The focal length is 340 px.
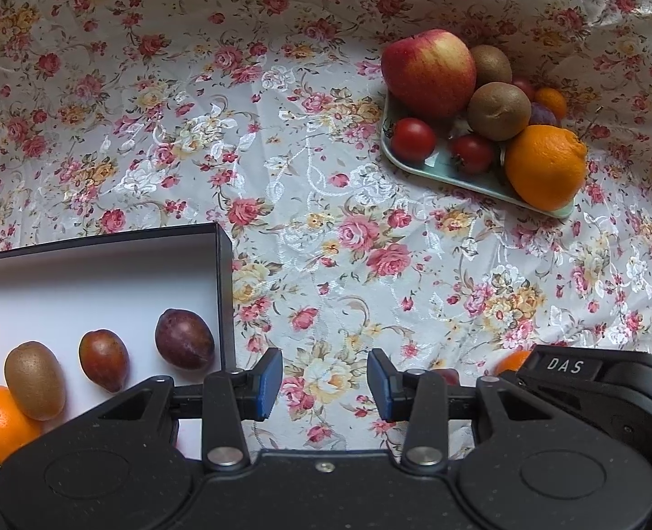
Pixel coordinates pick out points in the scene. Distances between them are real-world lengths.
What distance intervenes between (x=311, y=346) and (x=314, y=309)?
0.023 meters

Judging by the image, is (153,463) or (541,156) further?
(541,156)

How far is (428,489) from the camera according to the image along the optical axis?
0.161 ft

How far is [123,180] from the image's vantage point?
23.4 centimetres

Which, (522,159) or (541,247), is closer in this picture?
(522,159)

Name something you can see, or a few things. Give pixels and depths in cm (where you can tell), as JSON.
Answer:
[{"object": "reddish fruit", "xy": [105, 360], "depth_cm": 17.1}, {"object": "white-lined black box", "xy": [225, 298], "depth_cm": 18.4}, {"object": "purple plum", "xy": [183, 339], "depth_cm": 17.6}, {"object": "kiwi", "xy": [35, 381]}, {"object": "flowered tablecloth", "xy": [323, 186], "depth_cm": 23.8}]

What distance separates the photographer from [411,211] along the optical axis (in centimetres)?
23.6

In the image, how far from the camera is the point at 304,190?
236 mm

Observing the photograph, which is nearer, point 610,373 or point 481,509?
point 481,509

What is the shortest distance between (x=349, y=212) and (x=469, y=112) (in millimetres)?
119

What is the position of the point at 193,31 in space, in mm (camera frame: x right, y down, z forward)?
(-123, -219, 243)

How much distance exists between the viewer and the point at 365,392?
0.202 metres

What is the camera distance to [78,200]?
22.8cm

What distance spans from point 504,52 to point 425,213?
18.9 centimetres

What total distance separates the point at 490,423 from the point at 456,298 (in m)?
0.162

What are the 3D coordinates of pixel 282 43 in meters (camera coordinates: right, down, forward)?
(-0.041, -0.210, 0.270)

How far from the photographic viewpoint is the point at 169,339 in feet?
0.573

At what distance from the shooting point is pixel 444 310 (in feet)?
0.715
